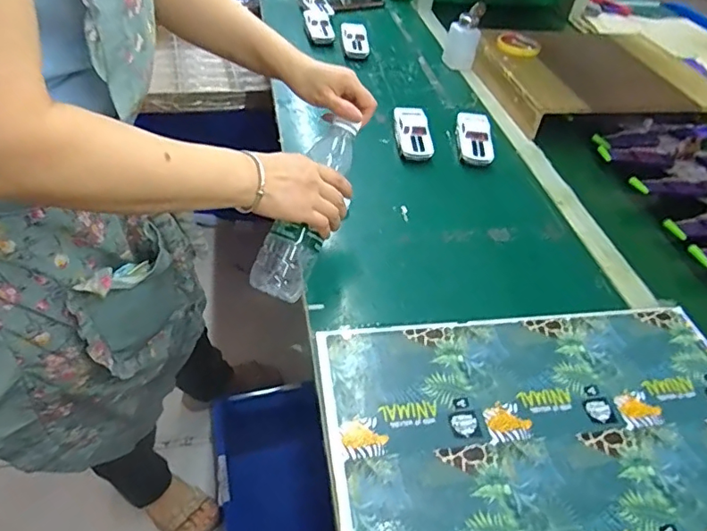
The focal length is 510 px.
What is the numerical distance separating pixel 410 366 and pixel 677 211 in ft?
1.715

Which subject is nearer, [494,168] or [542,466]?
[542,466]

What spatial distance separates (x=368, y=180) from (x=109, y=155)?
47.2 centimetres

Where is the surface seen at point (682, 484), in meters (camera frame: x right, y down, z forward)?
(0.306, 0.204, 0.479)

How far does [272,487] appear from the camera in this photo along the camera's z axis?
44.79 inches

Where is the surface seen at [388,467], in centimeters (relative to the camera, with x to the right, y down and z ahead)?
(3.2, 18.3, 46.6)

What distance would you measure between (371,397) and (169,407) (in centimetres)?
89.5

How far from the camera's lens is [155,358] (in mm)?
690

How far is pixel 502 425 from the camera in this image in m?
0.505

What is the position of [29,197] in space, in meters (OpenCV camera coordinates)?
(-0.218, -0.046, 0.347)

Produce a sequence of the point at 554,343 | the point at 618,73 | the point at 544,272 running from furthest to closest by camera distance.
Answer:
the point at 618,73 → the point at 544,272 → the point at 554,343

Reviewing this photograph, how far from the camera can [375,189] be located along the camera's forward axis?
2.514 feet

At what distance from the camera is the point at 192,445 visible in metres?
1.214

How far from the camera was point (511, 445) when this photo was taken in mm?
491

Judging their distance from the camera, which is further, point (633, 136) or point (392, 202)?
point (633, 136)

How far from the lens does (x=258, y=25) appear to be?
635 mm

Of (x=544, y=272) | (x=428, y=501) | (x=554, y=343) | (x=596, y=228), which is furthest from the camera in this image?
(x=596, y=228)

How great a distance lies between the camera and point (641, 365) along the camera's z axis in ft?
1.886

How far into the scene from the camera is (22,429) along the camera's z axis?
561 mm

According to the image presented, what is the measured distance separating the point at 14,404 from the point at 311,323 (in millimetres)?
314

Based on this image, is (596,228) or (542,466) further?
(596,228)

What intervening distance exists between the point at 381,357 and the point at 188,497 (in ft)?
2.450

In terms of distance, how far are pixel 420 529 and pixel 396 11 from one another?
49.60 inches
